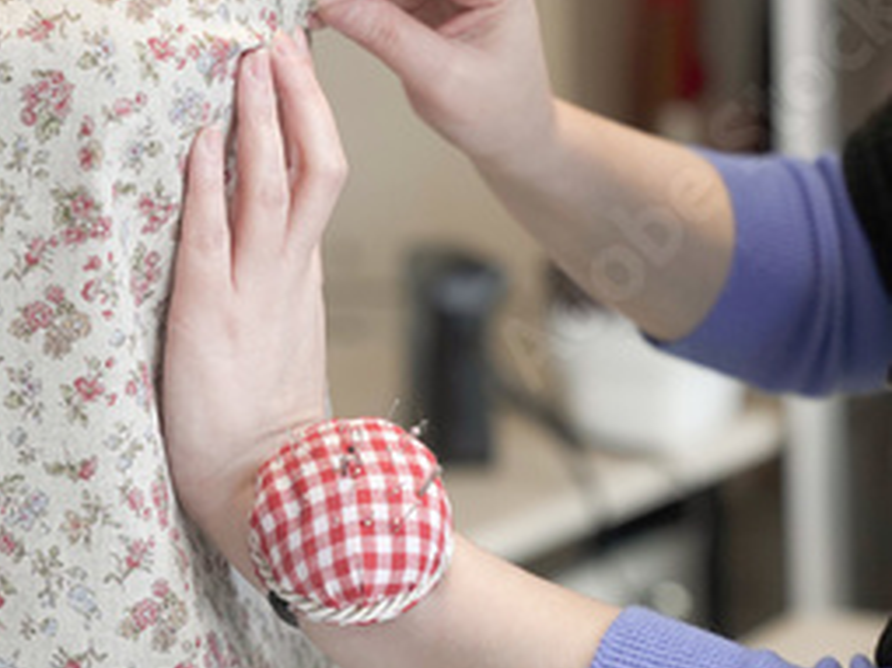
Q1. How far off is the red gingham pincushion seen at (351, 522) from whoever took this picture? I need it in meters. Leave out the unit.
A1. 1.055

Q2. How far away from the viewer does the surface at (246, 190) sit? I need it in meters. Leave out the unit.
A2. 1.103

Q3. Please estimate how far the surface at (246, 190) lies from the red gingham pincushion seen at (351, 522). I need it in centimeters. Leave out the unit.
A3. 11.6

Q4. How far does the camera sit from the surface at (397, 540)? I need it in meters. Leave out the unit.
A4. 1.059

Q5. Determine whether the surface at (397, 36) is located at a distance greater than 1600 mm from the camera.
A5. No

